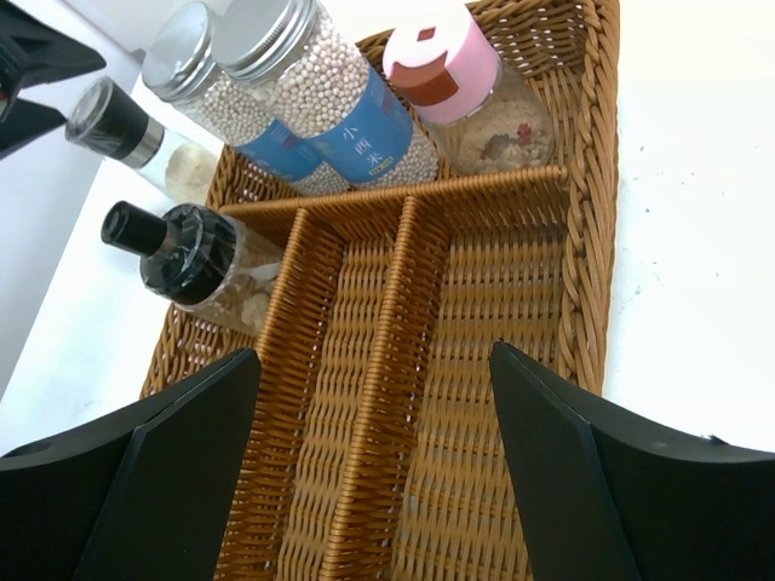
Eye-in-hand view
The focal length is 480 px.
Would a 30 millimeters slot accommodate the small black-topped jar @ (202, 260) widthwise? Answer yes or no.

No.

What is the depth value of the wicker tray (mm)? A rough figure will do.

Approximately 240 millimeters.

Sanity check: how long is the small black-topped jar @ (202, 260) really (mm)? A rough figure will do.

Approximately 100 millimeters.

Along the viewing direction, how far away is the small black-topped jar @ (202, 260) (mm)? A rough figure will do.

Approximately 264 millimeters.

